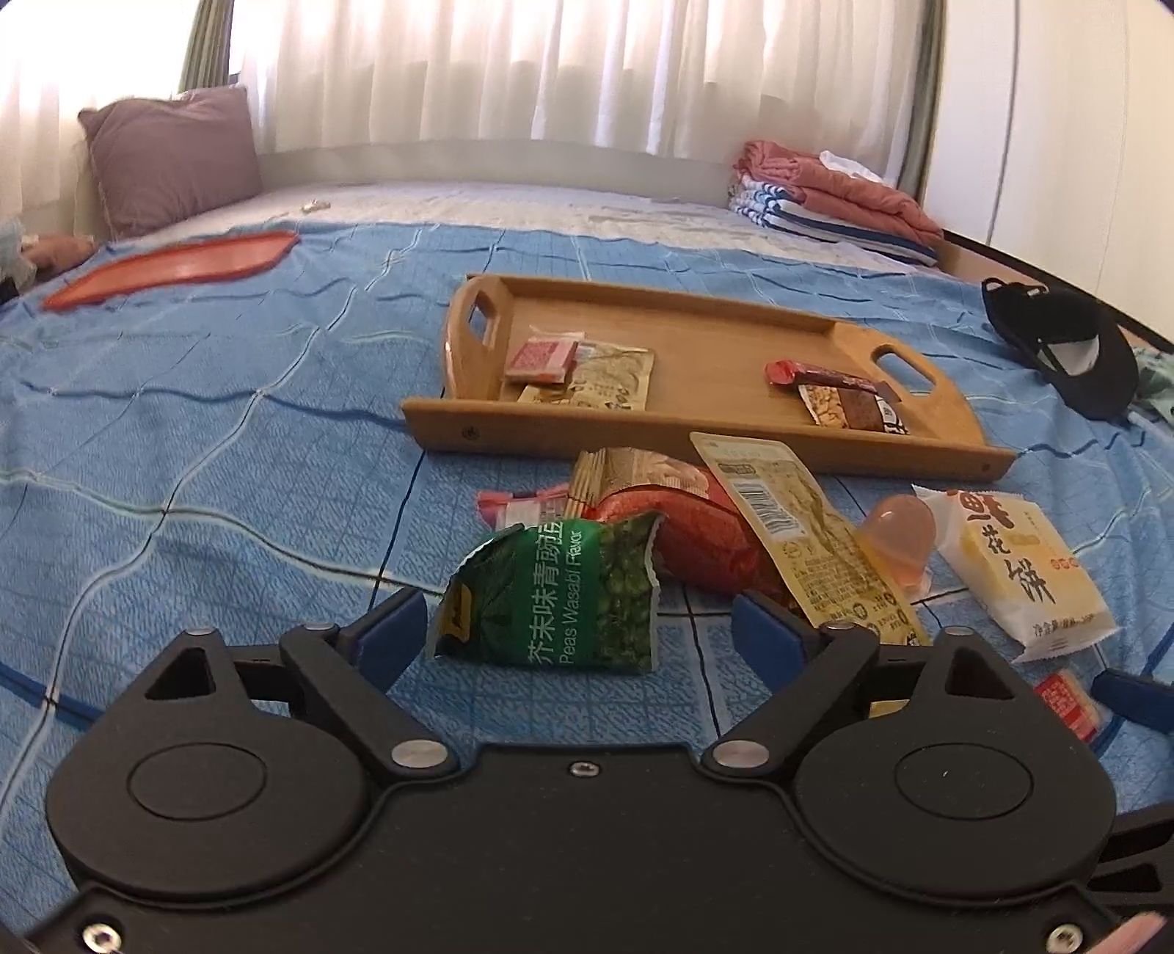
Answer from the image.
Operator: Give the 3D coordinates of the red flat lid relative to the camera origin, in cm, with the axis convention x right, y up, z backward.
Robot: (-54.2, 26.2, -54.4)
